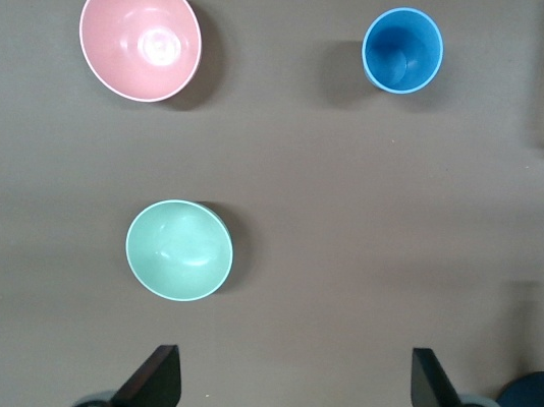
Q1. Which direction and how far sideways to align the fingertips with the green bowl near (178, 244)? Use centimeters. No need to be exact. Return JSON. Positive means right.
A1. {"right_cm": -19}

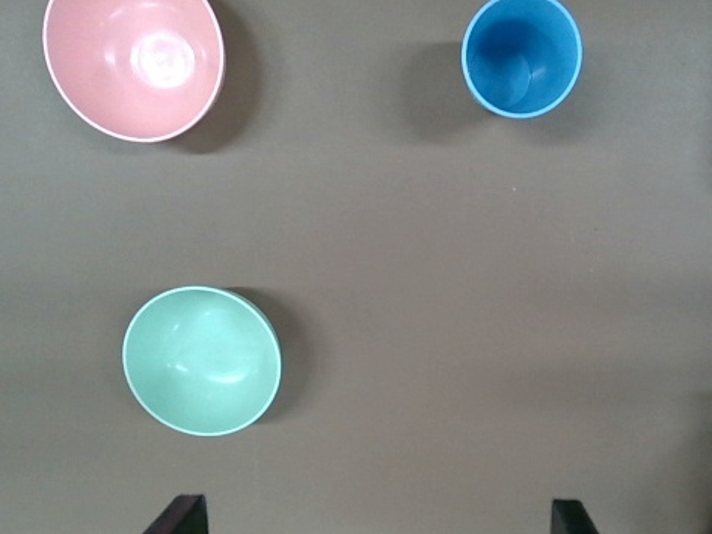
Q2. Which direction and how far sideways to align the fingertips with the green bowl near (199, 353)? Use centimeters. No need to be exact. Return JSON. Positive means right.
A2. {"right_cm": -19}

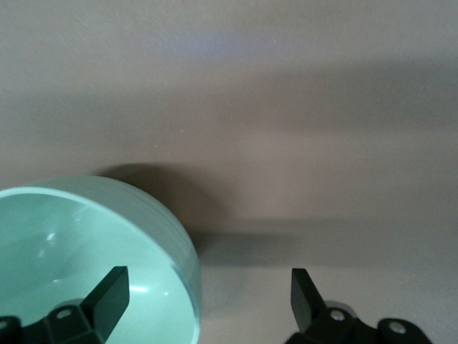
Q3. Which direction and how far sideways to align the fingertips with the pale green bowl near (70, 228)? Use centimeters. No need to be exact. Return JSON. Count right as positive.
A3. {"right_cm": -10}

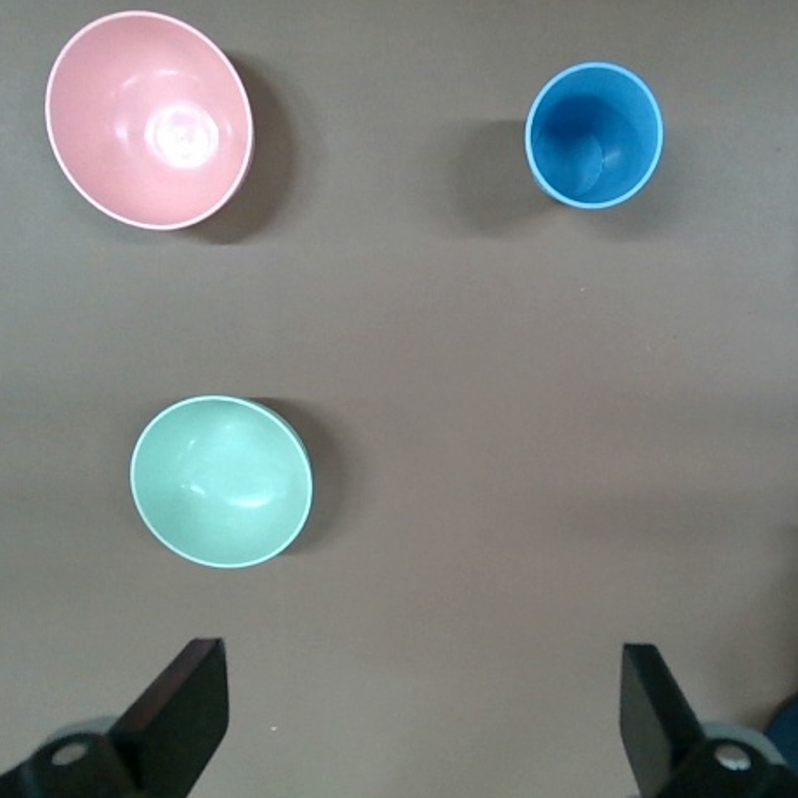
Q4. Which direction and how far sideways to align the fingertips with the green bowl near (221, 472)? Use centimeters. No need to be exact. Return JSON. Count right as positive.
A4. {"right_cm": -19}

